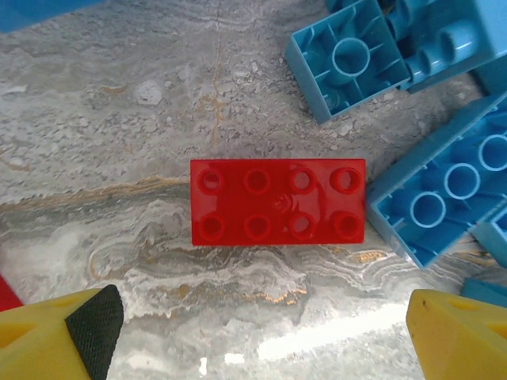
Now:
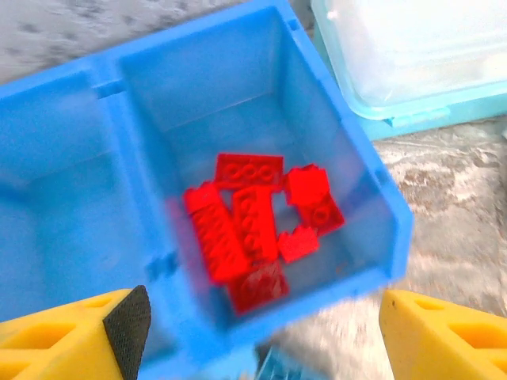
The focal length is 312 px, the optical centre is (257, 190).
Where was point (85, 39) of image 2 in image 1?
out of view
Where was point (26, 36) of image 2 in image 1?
out of view
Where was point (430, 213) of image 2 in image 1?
out of view
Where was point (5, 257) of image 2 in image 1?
out of view
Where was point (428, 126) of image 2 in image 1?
out of view
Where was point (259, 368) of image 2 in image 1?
out of view
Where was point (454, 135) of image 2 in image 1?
out of view
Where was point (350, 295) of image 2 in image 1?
out of view
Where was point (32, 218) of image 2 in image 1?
out of view
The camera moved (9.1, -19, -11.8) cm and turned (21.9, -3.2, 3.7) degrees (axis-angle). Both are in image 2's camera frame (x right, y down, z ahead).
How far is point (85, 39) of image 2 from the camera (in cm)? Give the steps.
Same point in image 1: out of view, so can't triangulate
Depth by eye ~ 31.3 cm
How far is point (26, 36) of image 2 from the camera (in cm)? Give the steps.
Same point in image 1: out of view, so can't triangulate
Depth by eye ~ 29.2 cm
